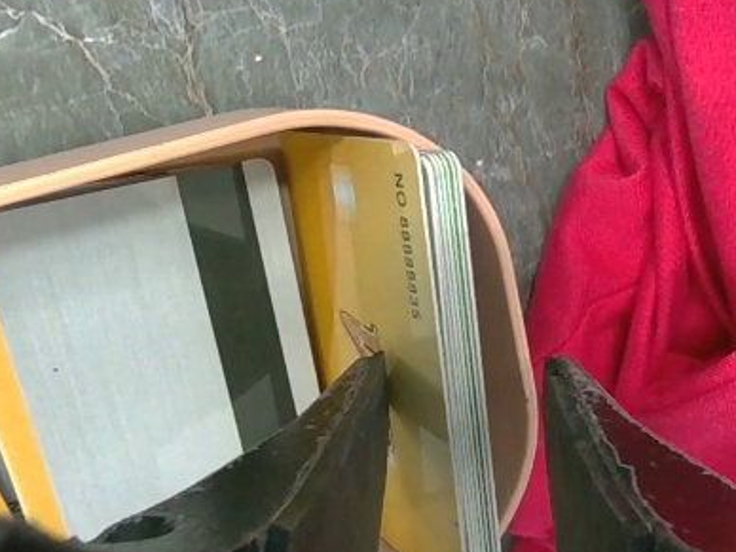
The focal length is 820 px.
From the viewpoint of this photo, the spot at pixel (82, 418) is 16cm away.
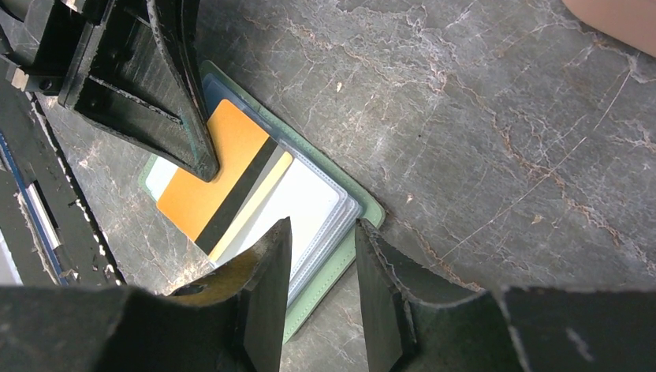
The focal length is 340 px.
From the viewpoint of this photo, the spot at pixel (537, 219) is 15cm away.
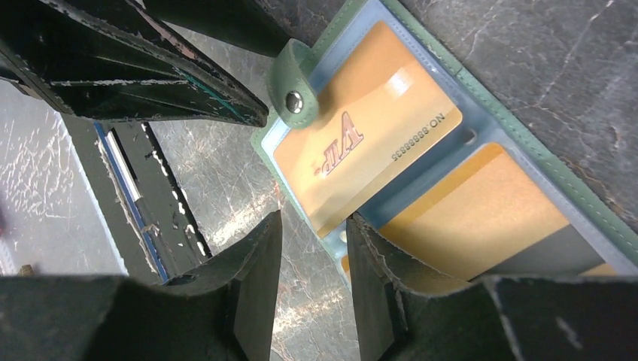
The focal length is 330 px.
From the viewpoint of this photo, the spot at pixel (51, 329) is 3cm away.
